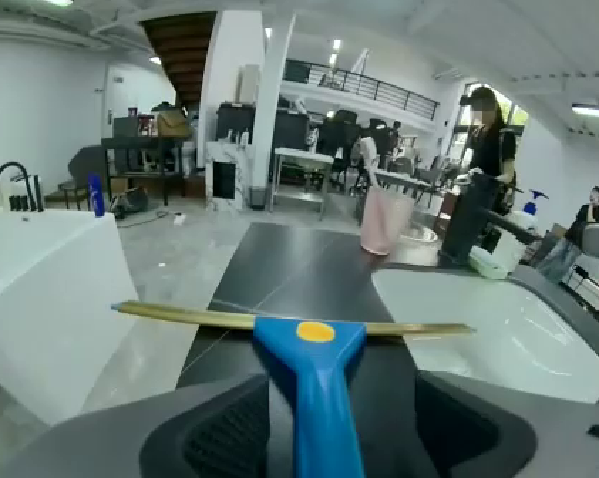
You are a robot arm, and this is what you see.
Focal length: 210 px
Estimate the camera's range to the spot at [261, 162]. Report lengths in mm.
3046 mm
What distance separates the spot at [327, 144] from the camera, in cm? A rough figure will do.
313 cm
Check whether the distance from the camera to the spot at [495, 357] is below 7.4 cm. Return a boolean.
false
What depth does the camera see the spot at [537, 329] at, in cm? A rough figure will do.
21 cm
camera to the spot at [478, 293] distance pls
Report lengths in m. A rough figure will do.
0.29 m
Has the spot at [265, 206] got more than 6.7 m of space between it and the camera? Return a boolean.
false
